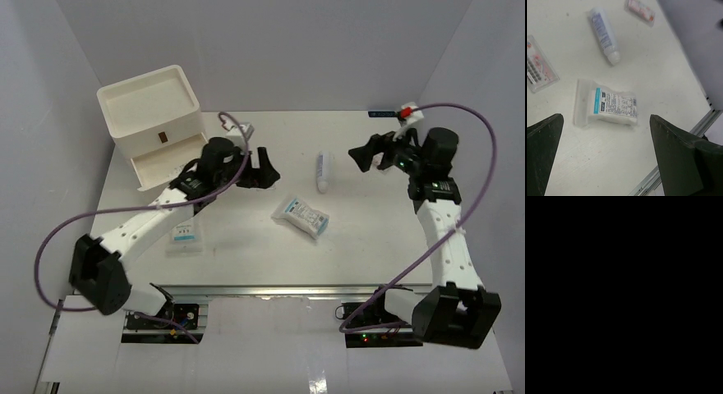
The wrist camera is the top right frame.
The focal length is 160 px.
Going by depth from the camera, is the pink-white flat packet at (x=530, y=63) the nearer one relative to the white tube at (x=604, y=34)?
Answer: Yes
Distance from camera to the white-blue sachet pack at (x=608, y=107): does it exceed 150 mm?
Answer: Yes
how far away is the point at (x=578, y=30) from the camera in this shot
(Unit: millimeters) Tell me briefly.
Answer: The z-distance from the camera to the point at (x=578, y=30) is 416 mm.
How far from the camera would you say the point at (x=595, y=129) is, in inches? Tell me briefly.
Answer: The camera sees the point at (x=595, y=129) at a depth of 15.2 in.
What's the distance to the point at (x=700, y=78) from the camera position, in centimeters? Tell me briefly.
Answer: Measured from the camera, the point at (x=700, y=78) is 71.7 cm away.
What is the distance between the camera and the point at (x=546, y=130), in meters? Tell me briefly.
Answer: Measured from the camera, the point at (x=546, y=130) is 0.109 m away.
